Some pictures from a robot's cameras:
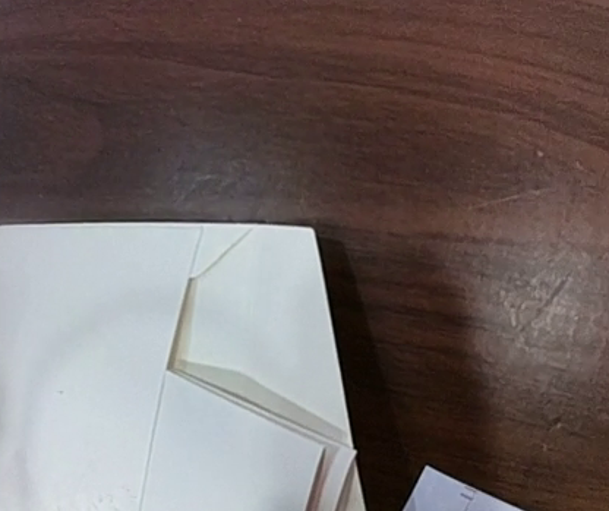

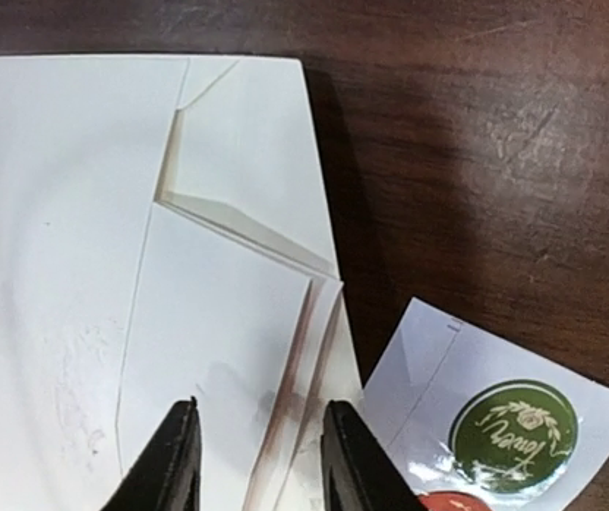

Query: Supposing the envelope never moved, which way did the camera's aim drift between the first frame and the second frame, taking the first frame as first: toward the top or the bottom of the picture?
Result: the bottom
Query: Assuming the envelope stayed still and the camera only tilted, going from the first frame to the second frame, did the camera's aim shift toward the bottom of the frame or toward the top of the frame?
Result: toward the bottom of the frame
